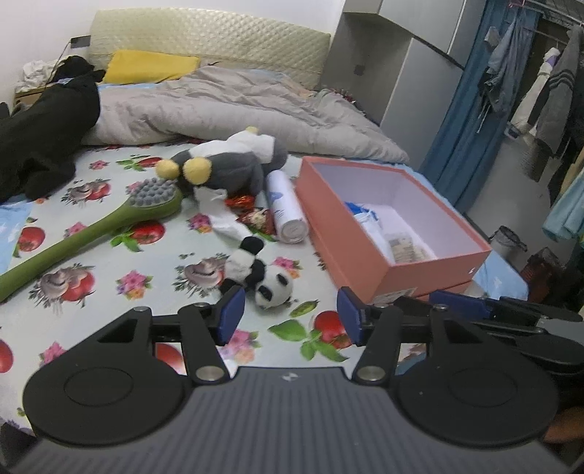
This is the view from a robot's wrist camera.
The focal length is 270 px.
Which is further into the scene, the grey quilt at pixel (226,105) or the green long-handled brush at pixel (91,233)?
The grey quilt.
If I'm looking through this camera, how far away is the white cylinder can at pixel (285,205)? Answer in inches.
20.6 inches.
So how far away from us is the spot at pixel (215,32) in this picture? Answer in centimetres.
150.9 centimetres.
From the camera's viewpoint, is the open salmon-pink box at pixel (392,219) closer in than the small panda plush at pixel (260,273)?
Nope.
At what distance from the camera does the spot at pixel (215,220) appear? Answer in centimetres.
49.4 centimetres.
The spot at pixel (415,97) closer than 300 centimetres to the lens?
Yep.
